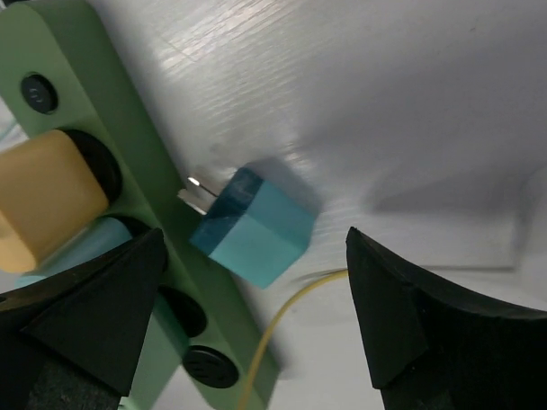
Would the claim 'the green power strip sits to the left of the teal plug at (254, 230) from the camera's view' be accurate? yes
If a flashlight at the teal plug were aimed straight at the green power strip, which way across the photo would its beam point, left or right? left
